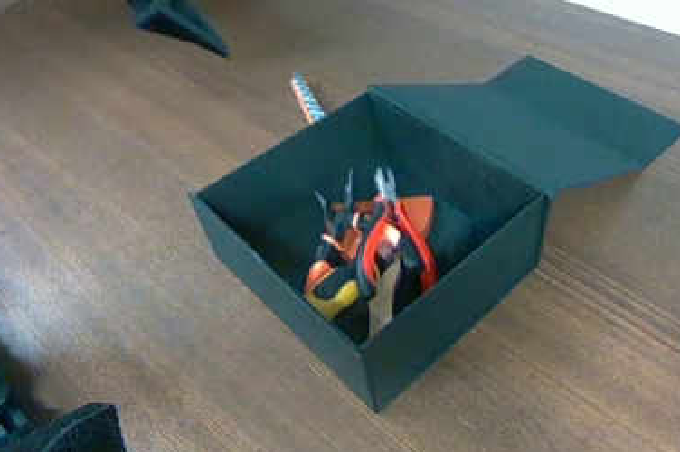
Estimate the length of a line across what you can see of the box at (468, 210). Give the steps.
Physical size ≈ 21.5 cm
Edges: (362, 94), (527, 274)
Size in pixels = √((527 − 362)² + (274 − 94)²) = 244 px
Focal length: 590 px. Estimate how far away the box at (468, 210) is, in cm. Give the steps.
Distance = focal length × physical size ÷ size in pixels = 590 × 21.5 ÷ 244 = 52.0 cm
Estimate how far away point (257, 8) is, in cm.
81.7
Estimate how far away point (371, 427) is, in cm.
39.6
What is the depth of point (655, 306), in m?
0.448
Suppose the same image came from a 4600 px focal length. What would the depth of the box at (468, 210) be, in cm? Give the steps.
Distance = focal length × physical size ÷ size in pixels = 4600 × 21.5 ÷ 244 = 405.3 cm
